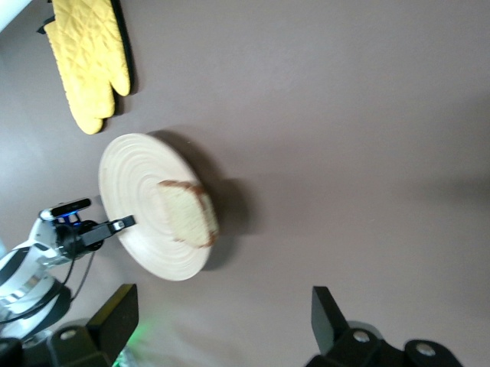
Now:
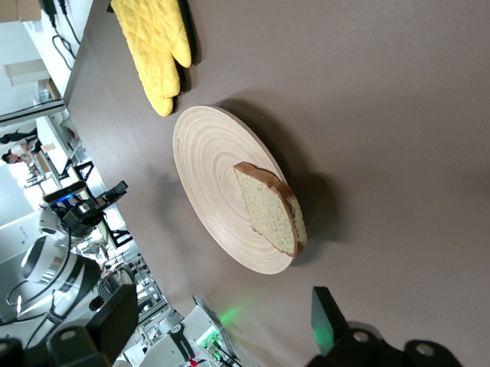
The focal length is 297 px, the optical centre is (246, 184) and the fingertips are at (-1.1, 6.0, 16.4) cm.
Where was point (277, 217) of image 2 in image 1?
[193, 214]
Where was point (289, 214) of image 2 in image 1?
[201, 207]
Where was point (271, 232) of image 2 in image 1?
[189, 233]
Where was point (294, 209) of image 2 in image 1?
[205, 203]
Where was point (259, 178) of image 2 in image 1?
[177, 186]
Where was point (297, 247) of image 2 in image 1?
[209, 236]
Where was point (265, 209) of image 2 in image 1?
[183, 213]
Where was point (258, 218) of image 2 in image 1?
[178, 225]
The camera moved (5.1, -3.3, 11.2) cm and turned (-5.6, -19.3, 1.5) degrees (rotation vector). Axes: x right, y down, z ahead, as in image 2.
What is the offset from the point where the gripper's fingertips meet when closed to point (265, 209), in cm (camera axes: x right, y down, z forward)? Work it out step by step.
Same point in image 1: (183, 213)
Lens distortion: small
Without the rotation = (183, 213) rotated by (5.6, 19.3, -1.5) degrees = (285, 184)
Shift in y = 184 - 209 = -25 px
Pixels from centre = 184 - 184 = 0 px
Depth = (focal length * move down - pixels from centre * move ahead) / shift = (297 * (-3.3) - 0 * 11.2) / (-25) = (-980.1 - 0) / (-25) = -980.1 / (-25) = 39.2 cm
Right of the camera = (x - centre x) * depth / focal length = (265 - 246) * 39.2 / 297 = 2.5 cm
Down from the camera = (y - centre y) * depth / focal length = (209 - 184) * 39.2 / 297 = 3.3 cm
From the fingertips = (right, down, depth) - fingertips = (2.5, 3.3, 39.2) - (-1.1, 6.0, 16.4) = (3.6, -2.7, 22.8) cm
Between the fingers? no
